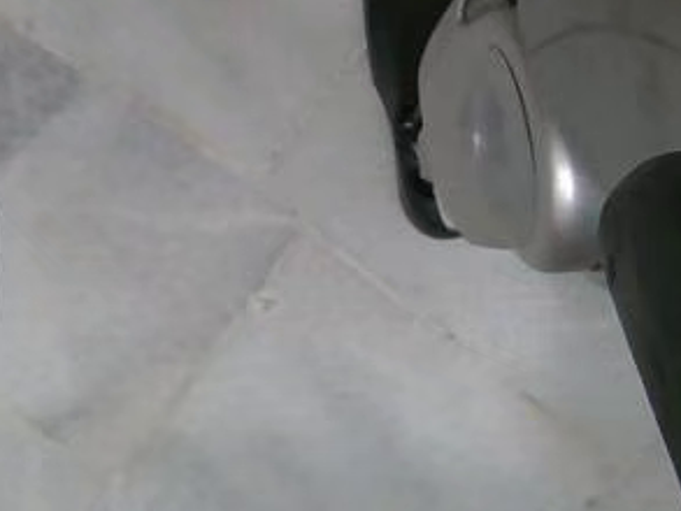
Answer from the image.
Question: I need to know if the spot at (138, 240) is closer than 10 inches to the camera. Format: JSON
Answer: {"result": false}

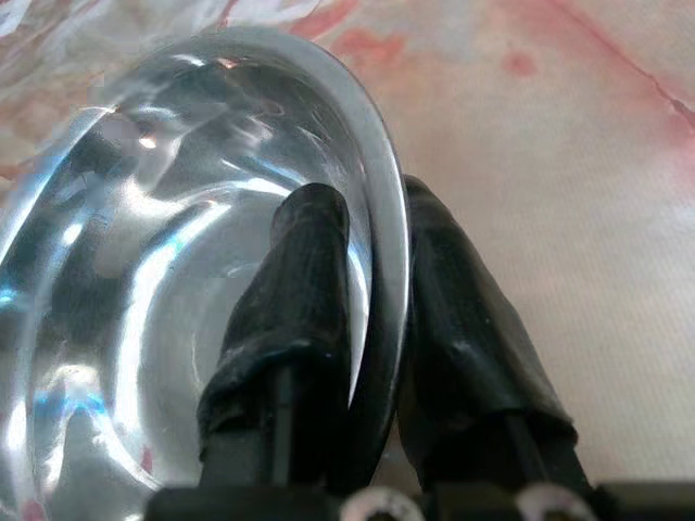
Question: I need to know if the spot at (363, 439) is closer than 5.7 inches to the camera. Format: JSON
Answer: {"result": true}

